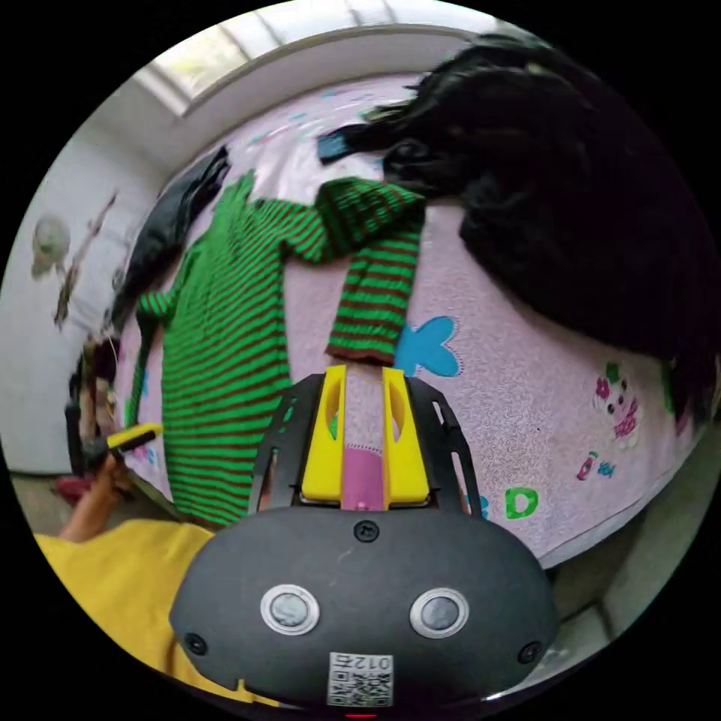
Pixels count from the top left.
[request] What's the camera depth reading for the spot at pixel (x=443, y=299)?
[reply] Seen from the camera, the spot at pixel (x=443, y=299) lies at a depth of 8.8 in.
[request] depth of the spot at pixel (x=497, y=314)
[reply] The depth at the spot at pixel (x=497, y=314) is 8.2 in.
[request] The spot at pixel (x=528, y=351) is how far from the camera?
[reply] Relative to the camera, the spot at pixel (x=528, y=351) sits at a depth of 7.6 in.
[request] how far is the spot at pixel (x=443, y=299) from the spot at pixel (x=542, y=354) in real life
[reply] The distance from the spot at pixel (x=542, y=354) to the spot at pixel (x=443, y=299) is 5.3 in.
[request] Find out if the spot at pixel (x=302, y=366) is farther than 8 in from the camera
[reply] yes
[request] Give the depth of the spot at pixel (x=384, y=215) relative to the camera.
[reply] The distance from the camera to the spot at pixel (x=384, y=215) is 8.9 in.
